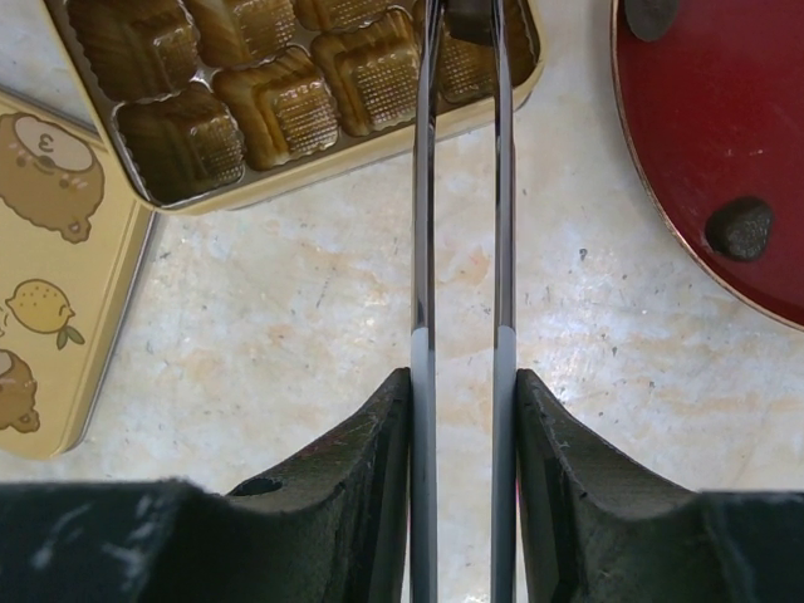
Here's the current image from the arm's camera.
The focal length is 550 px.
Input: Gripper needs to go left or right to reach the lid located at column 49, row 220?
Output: Left for the lid located at column 49, row 220.
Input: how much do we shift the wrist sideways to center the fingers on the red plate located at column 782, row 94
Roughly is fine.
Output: My estimate is 154 mm right.
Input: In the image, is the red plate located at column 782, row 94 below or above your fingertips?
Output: The red plate located at column 782, row 94 appears above the fingertips in the image.
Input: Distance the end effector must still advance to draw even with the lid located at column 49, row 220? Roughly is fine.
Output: Approx. 125 mm.
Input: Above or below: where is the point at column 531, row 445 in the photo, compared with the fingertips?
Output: The point at column 531, row 445 appears below the fingertips in the photo.
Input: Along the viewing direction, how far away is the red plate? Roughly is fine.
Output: The red plate sits about 267 mm away.
